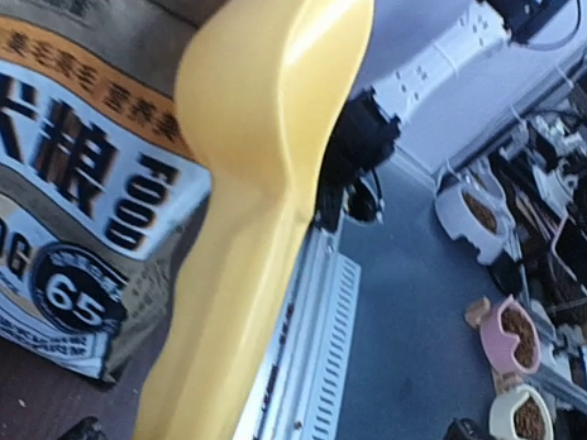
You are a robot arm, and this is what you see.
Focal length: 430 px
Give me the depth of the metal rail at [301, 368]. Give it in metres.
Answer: 0.425m
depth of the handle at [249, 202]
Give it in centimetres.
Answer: 10.4cm
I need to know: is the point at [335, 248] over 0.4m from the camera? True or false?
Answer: true
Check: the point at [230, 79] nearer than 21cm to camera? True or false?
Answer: true
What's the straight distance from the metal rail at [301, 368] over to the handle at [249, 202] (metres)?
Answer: 0.359m
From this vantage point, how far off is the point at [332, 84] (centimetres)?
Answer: 12.1cm
